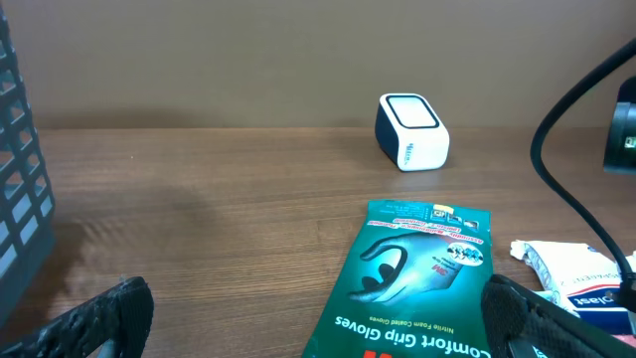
If someone denied that the white barcode scanner @ (411, 133) is farther from the camera than the teal packet @ (402, 311), would they be right or wrong?
A) right
B) wrong
Answer: B) wrong
If a cord tied at the lens exactly reached the white barcode scanner @ (411, 133), would it be too short for the teal packet @ (402, 311)?
A) no
B) yes
Answer: A) no
Ranking the objects by how close they appear to the image's bottom edge, closest first, does the teal packet @ (402, 311) rank above the white barcode scanner @ (411, 133)?
A) yes
B) no
Answer: A) yes
